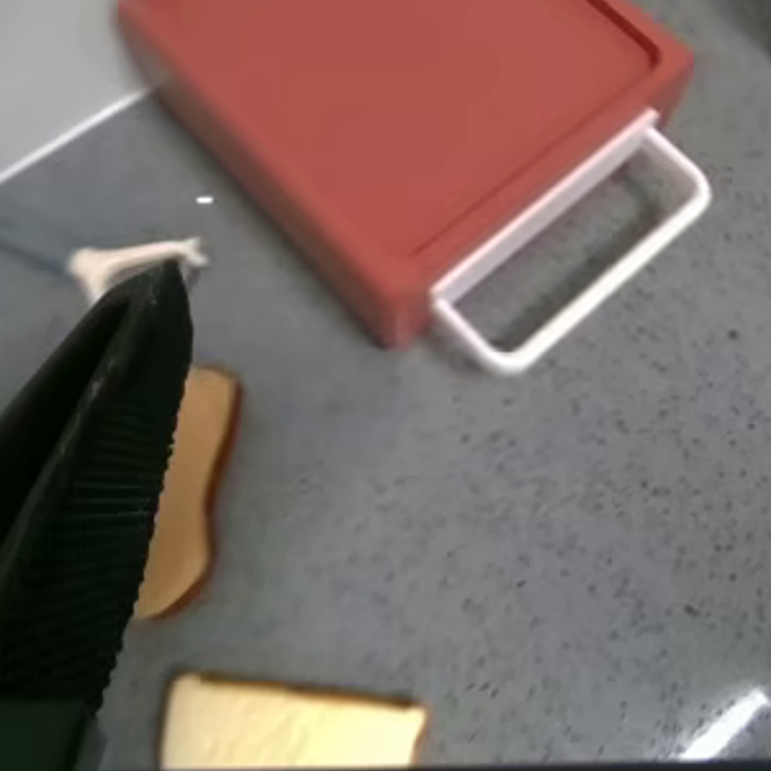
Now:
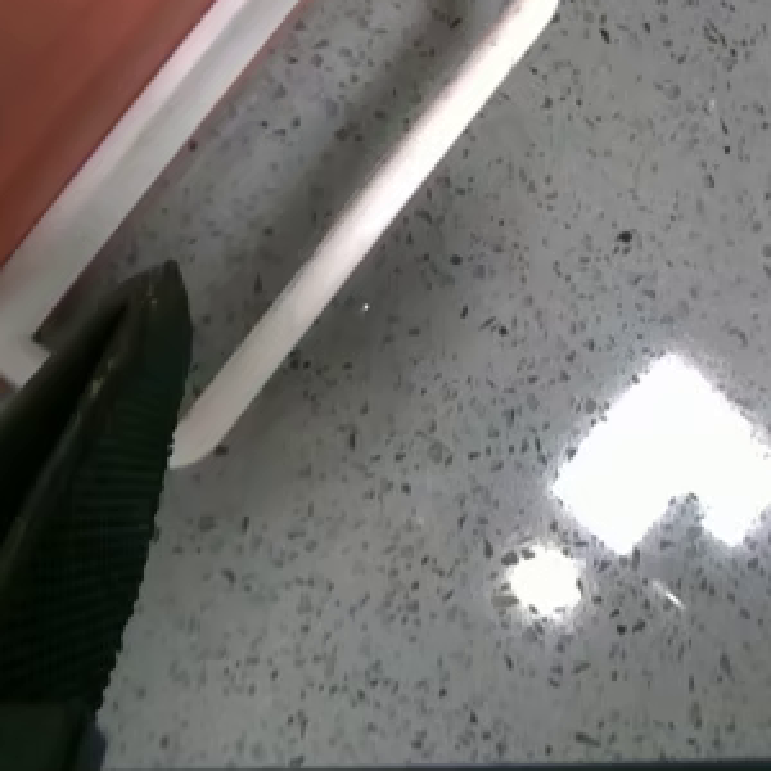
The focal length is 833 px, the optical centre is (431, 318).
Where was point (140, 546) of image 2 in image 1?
on the gripper
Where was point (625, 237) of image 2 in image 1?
[733, 334]
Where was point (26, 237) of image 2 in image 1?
[476, 250]
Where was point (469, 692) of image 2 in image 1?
[624, 565]
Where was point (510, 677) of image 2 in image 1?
[649, 561]
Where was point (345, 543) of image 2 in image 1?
[564, 464]
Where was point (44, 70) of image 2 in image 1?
[510, 183]
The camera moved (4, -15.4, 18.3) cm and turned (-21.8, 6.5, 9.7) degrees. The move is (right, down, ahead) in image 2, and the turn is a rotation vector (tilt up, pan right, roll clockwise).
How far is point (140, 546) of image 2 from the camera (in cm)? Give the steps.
Match in image 1: it moves with the camera, so can't triangulate
Depth ≈ 9.9 cm
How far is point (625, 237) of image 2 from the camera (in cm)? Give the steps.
Match in image 1: (733, 334)
Lens distortion: small
Without the rotation = (733, 334) rotated by (21.8, -6.5, -9.7) degrees = (619, -38)
Disparity in y = -38 - 237 = -275 px
Pixels from centre = -38 - 318 = -356 px
Depth = (focal length * move down - pixels from centre * move ahead) / disparity = (833 * (-15.4) - (-356) * 18.3) / (-275) = (-12828.2 - (-6514.8)) / (-275) = -6313.4 / (-275) = 23.0 cm
